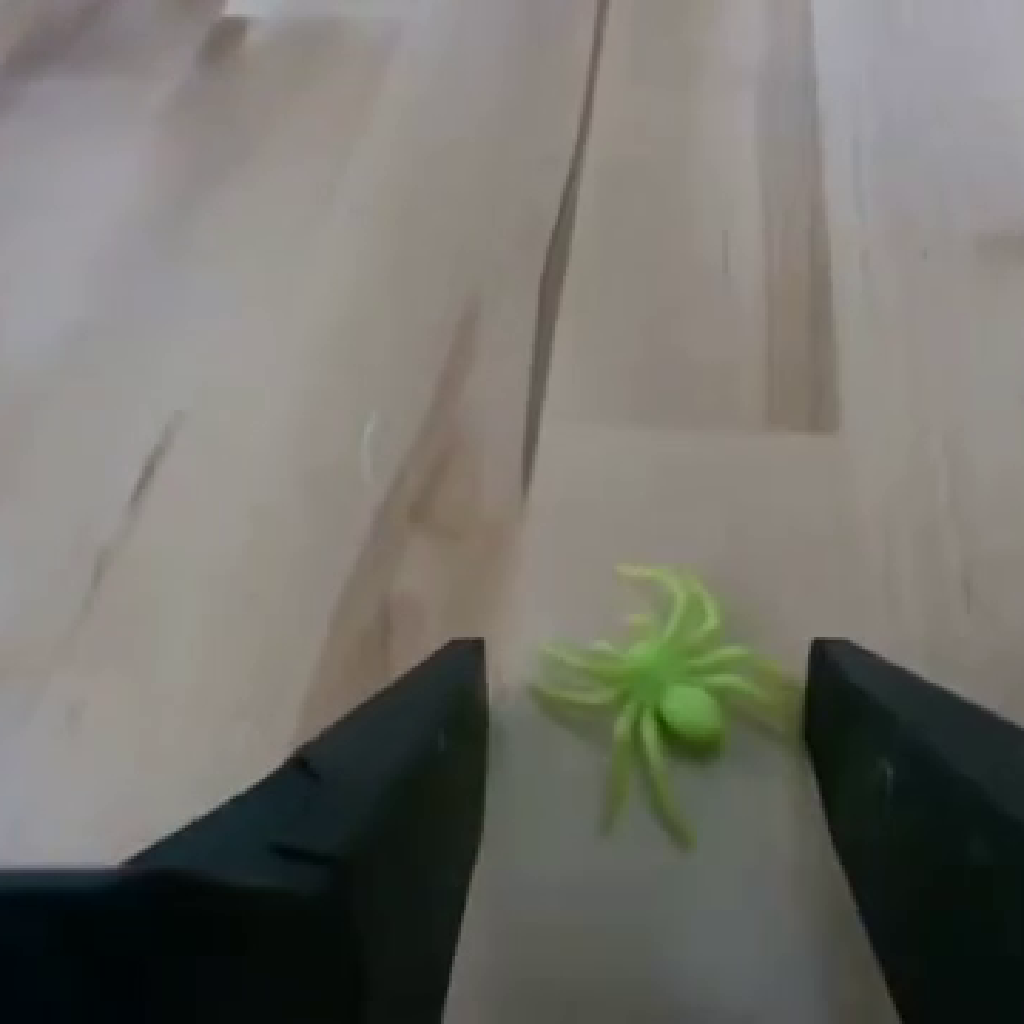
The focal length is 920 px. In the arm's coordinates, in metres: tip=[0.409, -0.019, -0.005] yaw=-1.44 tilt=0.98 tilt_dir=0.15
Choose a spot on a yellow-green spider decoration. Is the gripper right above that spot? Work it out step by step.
Yellow-green spider decoration: pixel (652, 692)
Spot straight below the gripper: (653, 688)
Error right in the picture ≈ 0.000 m
Error up in the picture ≈ -0.001 m
Picture right, in the arm's axes = (cos(yaw), sin(yaw)) = (cos(-1.44), sin(-1.44)) = (0.130, -0.991)
Picture up, in the arm's axes = (-sin(yaw), cos(yaw)) = (0.991, 0.130)
Move = error right × picture right + error up × picture up = 0.000 × (0.130, -0.991) + (-0.001) × (0.991, 0.130) = (-0.001, 0.000) m
Goal = tip + move = (0.409, -0.019) + (-0.001, 0.000) = (0.408, -0.019) m
Distance to move = √((-0.001)² + 0.000²) = 0.001 m
Lined up (within 0.02 m)? 0.001 < 0.02, so yes
